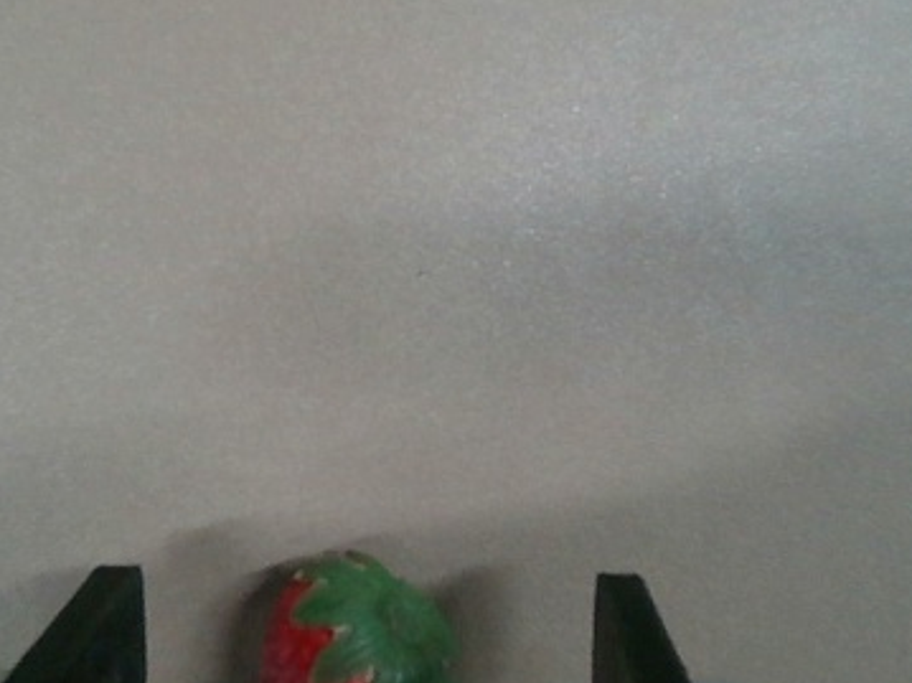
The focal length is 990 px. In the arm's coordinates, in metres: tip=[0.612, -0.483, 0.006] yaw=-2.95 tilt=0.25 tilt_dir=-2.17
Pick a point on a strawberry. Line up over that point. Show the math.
Strawberry: pixel (349, 661)
Where the gripper would land: (367, 647)
Offset right in the picture ≈ -0.005 m
Offset up in the picture ≈ 0.003 m
Picture right, in the arm's axes = (cos(yaw), sin(yaw)) = (cos(-2.95), sin(-2.95)) = (-0.982, -0.190)
Picture up, in the arm's axes = (-sin(yaw), cos(yaw)) = (0.190, -0.982)
Move = offset right × picture right + offset up × picture up = -0.005 × (-0.982, -0.190) + 0.003 × (0.190, -0.982) = (0.005, -0.002) m
Target = tip + move = (0.612, -0.483) + (0.005, -0.002) = (0.617, -0.485) m
Length of the move = √(0.005² + (-0.002)²) = 0.005 m
Lined up before the move (within 0.02 m)? 0.005 < 0.02, so yes
